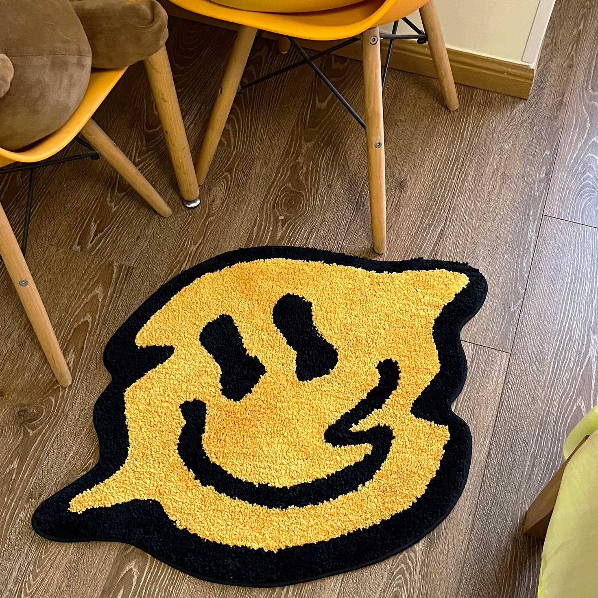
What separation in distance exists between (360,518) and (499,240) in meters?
0.66

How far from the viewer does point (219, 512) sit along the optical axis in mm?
1325

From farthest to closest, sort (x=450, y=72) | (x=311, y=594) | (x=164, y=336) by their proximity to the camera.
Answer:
(x=450, y=72), (x=164, y=336), (x=311, y=594)

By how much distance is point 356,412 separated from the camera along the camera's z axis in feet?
4.68

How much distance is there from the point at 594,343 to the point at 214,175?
2.73ft

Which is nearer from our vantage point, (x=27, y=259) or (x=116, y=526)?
(x=116, y=526)

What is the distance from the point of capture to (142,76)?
191 cm

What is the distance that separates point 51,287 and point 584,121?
120 centimetres

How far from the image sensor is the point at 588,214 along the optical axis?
1707 mm

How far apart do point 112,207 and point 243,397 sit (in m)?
0.52

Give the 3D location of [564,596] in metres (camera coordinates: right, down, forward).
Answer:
(0.32, 0.36, 1.00)

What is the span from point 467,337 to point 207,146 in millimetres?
642

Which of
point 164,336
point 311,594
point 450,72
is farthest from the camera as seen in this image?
point 450,72

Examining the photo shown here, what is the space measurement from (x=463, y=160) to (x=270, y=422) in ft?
2.44

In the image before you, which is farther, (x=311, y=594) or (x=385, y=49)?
(x=385, y=49)

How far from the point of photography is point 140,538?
4.23ft

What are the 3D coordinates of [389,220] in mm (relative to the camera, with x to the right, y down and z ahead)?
(185, -160, 1685)

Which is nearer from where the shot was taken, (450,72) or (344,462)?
(344,462)

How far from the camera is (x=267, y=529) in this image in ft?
4.29

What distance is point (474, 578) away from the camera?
128cm

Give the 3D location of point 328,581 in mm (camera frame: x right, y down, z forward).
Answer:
(46, 443, 1269)

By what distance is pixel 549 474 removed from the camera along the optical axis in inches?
54.6

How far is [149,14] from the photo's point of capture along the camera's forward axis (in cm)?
127
